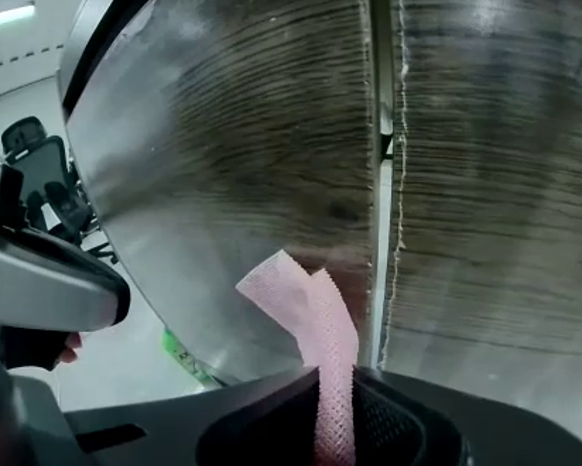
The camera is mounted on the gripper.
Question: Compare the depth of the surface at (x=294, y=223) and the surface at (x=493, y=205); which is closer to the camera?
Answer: The surface at (x=493, y=205).

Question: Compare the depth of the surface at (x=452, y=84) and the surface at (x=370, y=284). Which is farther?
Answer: The surface at (x=370, y=284).

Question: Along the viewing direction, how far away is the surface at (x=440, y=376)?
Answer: Approximately 105 millimetres.

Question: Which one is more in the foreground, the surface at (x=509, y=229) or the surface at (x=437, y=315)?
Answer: The surface at (x=509, y=229).

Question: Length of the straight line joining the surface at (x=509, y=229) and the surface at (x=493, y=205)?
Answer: Approximately 11 millimetres.

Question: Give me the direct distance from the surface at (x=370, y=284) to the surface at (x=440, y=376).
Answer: Approximately 99 millimetres.

